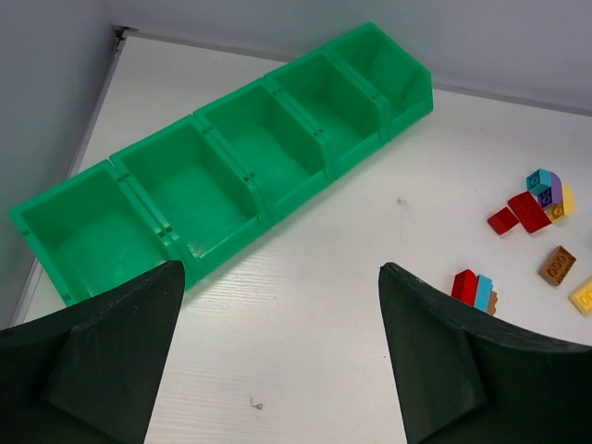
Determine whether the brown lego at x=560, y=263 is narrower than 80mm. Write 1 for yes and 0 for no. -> 1
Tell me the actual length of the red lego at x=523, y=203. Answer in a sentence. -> In the real world, the longest dimension of the red lego at x=523, y=203 is about 62mm.
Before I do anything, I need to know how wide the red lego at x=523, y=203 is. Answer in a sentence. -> The red lego at x=523, y=203 has a width of 39mm.
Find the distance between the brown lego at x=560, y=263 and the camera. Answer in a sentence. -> The image puts the brown lego at x=560, y=263 at a depth of 550mm.
